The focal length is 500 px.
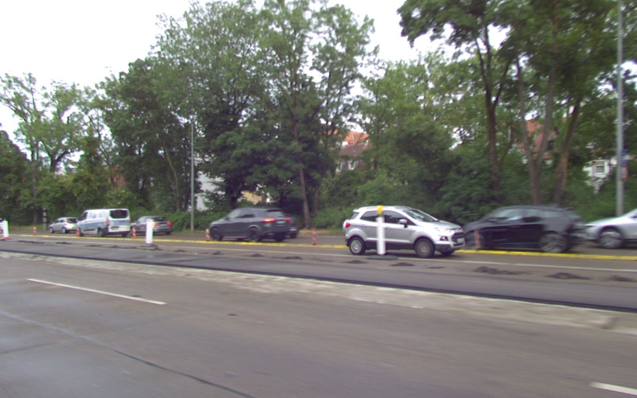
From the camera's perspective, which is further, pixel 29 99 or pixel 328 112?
pixel 29 99

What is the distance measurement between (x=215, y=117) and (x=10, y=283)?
25.3 metres

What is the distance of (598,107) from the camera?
29087 mm

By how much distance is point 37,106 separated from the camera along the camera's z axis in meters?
57.3

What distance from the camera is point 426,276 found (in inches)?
450

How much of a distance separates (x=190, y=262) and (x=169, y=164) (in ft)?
112

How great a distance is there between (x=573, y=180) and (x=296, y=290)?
22576 millimetres

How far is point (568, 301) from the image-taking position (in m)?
8.07

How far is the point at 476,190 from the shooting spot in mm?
24656

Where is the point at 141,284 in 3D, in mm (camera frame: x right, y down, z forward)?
(-3915, 1826, 10974)

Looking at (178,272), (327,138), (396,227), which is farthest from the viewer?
(327,138)

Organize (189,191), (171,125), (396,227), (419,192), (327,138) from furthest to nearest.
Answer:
(171,125) > (189,191) > (327,138) > (419,192) > (396,227)

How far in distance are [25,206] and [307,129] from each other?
136ft

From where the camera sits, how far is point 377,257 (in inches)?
658

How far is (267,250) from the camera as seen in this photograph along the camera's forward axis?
20.6 m

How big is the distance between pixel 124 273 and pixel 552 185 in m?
20.1

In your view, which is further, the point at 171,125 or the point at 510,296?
the point at 171,125

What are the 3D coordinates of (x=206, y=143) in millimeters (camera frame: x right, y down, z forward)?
(-8294, -3989, 37178)

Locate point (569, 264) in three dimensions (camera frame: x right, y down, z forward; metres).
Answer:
(6.59, 1.67, 13.39)

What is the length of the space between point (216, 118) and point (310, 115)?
9.02m

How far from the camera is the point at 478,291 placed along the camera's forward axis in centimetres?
914

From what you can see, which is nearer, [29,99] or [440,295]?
[440,295]

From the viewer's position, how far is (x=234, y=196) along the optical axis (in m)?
38.5
